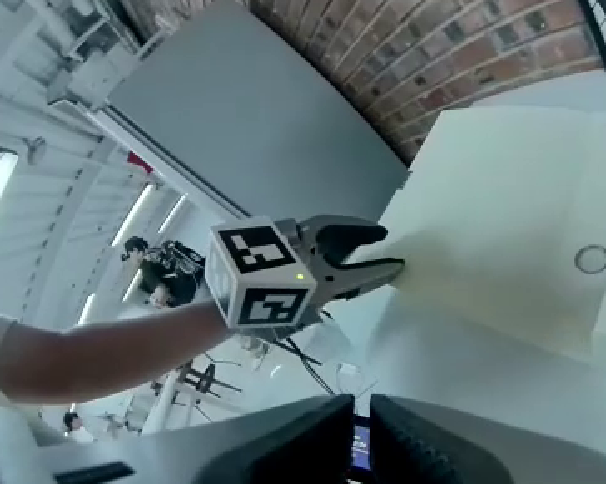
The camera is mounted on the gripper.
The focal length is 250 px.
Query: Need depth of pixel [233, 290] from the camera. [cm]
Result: 19.1 centimetres
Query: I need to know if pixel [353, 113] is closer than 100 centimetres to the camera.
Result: Yes
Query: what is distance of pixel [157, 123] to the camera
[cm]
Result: 69.5 centimetres
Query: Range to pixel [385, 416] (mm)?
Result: 74 millimetres
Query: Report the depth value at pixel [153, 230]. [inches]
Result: 168.6 inches
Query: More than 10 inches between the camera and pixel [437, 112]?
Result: Yes
